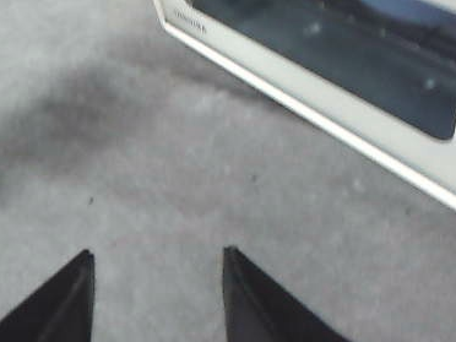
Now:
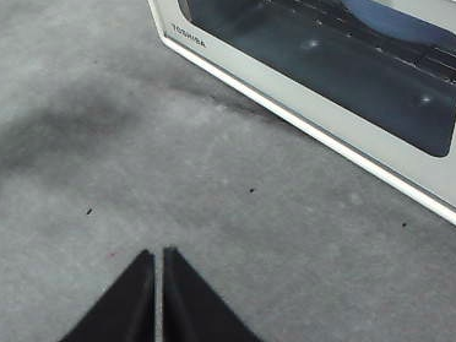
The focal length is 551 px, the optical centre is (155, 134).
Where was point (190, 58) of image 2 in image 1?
[191, 43]
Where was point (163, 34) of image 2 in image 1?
[164, 20]
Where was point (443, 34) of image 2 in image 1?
[448, 17]
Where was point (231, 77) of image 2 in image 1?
[232, 63]
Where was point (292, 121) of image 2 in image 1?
[294, 108]
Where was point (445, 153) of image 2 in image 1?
[449, 137]
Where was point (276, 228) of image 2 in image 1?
[278, 216]
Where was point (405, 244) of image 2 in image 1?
[409, 231]
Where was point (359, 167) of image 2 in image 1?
[363, 153]
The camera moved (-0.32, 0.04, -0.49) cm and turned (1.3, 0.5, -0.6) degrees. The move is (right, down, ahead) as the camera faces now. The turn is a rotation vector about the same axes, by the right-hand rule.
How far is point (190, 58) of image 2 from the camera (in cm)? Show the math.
In image 1: (191, 43)
Lens distortion: small
With the camera's turn undone = (191, 43) rotated by (-1.3, -0.5, 0.6) degrees = (187, 56)
Disparity in x = 187 - 190 = -3 px, too small to triangulate
Depth by eye ~ 49.0 cm
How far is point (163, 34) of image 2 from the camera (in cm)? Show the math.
In image 1: (164, 20)
Lens distortion: small
With the camera's turn undone = (164, 20) rotated by (-1.3, -0.5, 0.6) degrees = (160, 33)
Disparity in x = 160 - 163 = -3 px, too small to triangulate
Depth by eye ~ 50.6 cm
